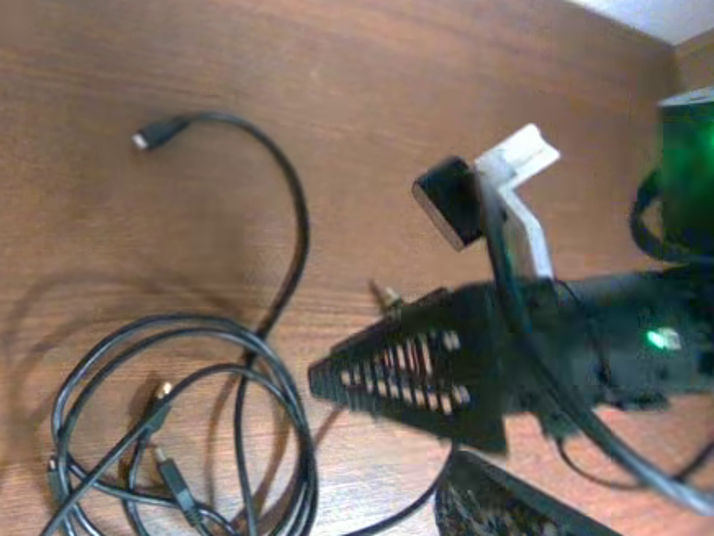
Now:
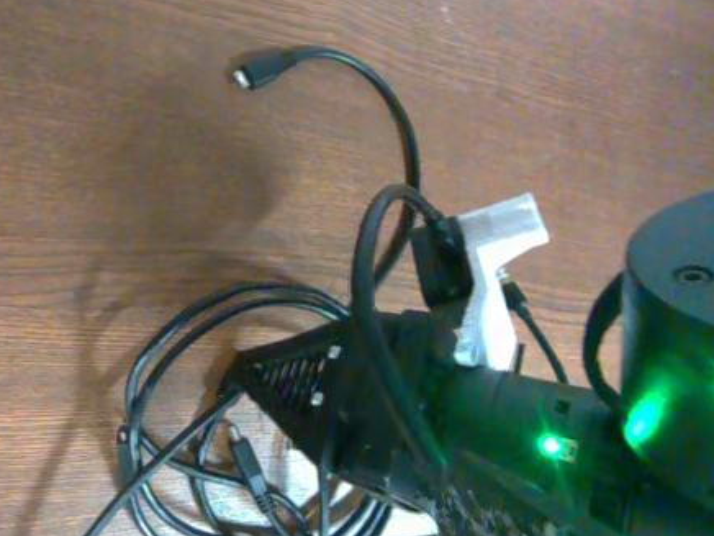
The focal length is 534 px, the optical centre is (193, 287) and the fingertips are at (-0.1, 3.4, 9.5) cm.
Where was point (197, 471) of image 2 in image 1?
[128, 493]
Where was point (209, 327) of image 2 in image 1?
[129, 357]
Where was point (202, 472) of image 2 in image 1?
[133, 495]
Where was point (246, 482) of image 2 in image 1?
[174, 500]
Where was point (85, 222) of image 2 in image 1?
[7, 274]
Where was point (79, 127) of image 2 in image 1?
out of view
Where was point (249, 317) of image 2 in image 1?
[165, 348]
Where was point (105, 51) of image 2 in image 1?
[16, 125]
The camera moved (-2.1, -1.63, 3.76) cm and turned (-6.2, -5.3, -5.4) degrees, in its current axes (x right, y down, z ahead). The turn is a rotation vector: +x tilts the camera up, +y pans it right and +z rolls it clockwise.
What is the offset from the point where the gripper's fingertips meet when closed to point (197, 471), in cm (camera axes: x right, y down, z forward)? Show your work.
Match in image 1: (128, 493)
Lens distortion: small
Corrected for the turn = (128, 493) rotated by (6.2, 5.3, 5.4) degrees = (163, 423)
Disparity in y = 423 − 471 = -48 px
Pixels from centre = 423 − 287 = 136 px
Depth = (focal length × move down − pixels from centre × move ahead) / disparity = (534 × (-1.63) − 136 × 3.76) / (-48) = (-870.42 − 511.36) / (-48) = -1381.78 / (-48) = 28.8 cm
Right of the camera = (x − centre x) × depth / focal length = (197 − 193) × 28.8 / 534 = 0.2 cm
Down from the camera = (y − centre y) × depth / focal length = (471 − 287) × 28.8 / 534 = 9.9 cm
From the fingertips = (right, down, depth) − fingertips = (0.2, 9.9, 28.8) − (-0.1, 3.4, 9.5) = (0.3, 6.5, 19.3) cm
Between the fingers? no
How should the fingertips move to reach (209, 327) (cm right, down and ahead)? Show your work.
Match in image 1: (129, 357)
Lens distortion: small
Corrected for the turn = (129, 357) rotated by (6.2, 5.3, 5.4) degrees = (175, 295)
Disparity in x = 175 − 209 = -34 px
Pixels from centre = 175 − 193 = -18 px
Depth = (focal length × move right − pixels from centre × move ahead) / disparity = (534 × (-2.1) − (-18) × 3.76) / (-34) = (-1121.4 − (-67.68)) / (-34) = -1053.72 / (-34) = 31.0 cm
Right of the camera = (x − centre x) × depth / focal length = (209 − 193) × 31.0 / 534 = 0.9 cm
Down from the camera = (y − centre y) × depth / focal length = (327 − 287) × 31.0 / 534 = 2.3 cm
From the fingertips = (right, down, depth) − fingertips = (0.9, 2.3, 31.0) − (-0.1, 3.4, 9.5) = (1.0, -1.1, 21.5) cm
Between the fingers? no
